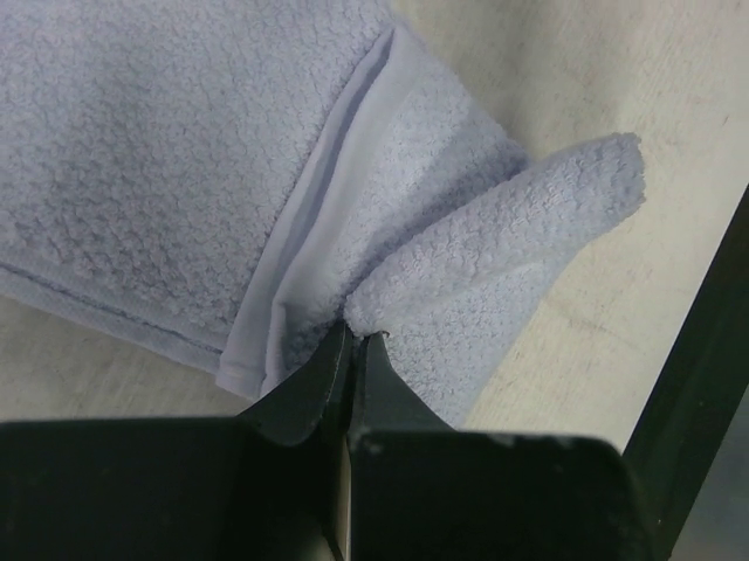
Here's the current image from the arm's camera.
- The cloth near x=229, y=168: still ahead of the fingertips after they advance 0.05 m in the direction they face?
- No.
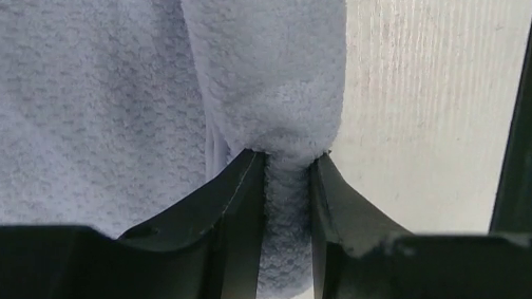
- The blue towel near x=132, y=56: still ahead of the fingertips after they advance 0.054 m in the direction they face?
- No.
